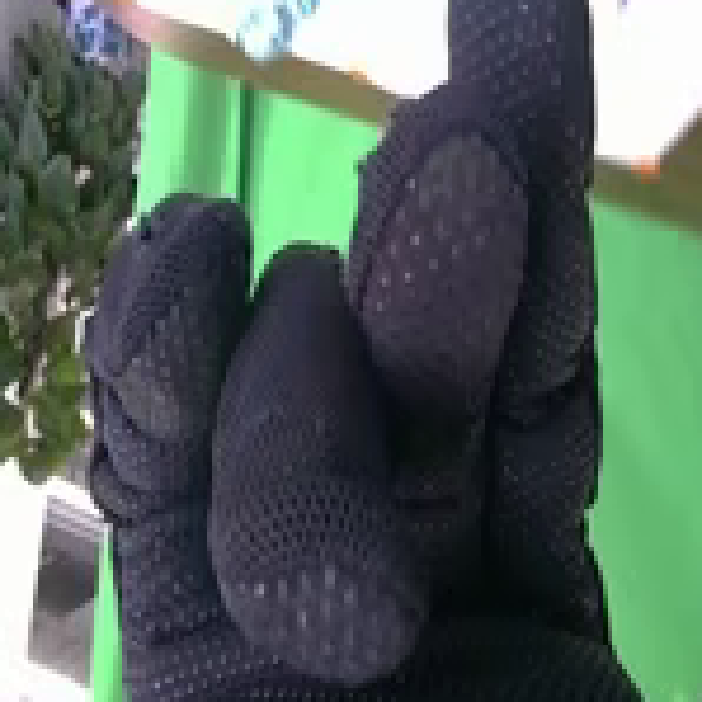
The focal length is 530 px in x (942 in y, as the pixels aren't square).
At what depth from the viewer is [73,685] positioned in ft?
11.295

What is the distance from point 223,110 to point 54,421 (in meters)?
1.990

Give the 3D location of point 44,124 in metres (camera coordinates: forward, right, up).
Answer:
(2.501, -1.411, 0.591)

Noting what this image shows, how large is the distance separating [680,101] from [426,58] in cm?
10.5

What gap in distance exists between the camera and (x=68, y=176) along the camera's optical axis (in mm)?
2506

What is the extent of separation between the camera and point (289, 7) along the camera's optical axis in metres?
0.183

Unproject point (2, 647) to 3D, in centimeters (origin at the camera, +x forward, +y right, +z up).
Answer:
(327.1, -203.6, -97.4)

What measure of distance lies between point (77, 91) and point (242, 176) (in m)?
1.783

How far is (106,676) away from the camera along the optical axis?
50.61 inches

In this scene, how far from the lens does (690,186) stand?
25.2cm

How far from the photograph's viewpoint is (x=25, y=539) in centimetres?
329.9

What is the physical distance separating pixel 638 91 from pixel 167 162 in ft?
3.833

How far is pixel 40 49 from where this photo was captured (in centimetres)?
254.6

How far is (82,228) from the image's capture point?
2.612 meters

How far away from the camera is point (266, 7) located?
17.7 centimetres

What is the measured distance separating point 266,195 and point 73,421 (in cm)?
201.7

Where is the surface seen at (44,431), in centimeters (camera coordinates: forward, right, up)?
(276.3, -153.2, -22.2)
